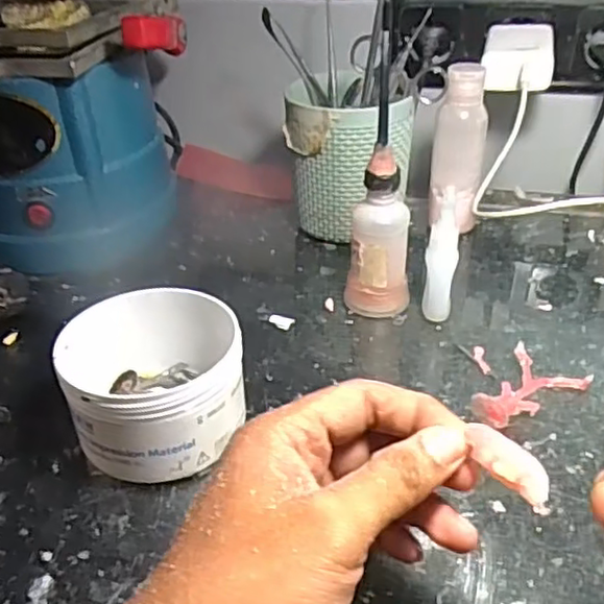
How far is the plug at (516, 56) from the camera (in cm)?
53.8
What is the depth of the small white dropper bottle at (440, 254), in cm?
43.5
